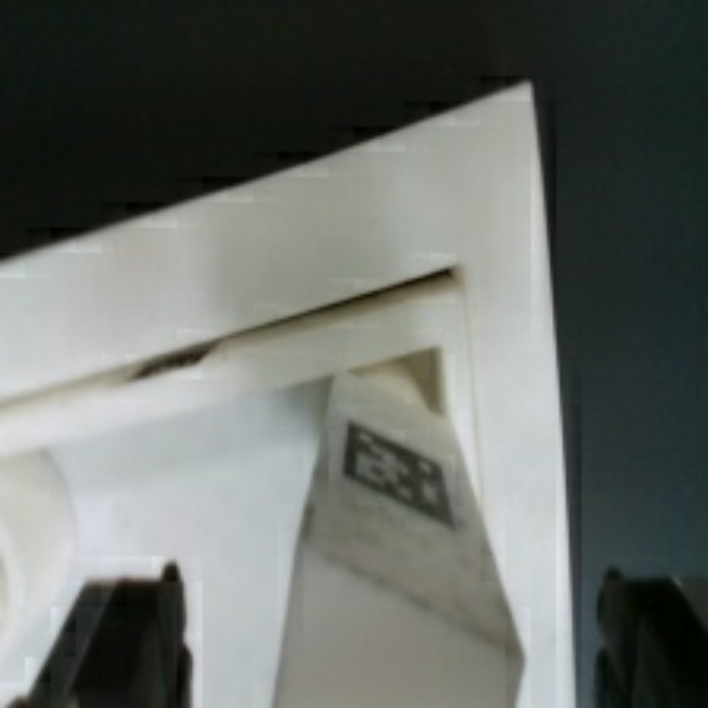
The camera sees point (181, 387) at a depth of 0.128 m.
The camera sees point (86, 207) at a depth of 0.151 m.
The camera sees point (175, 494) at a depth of 0.158 m.
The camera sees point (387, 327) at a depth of 0.124 m.
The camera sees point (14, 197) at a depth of 0.151 m.
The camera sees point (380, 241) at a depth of 0.121 m.
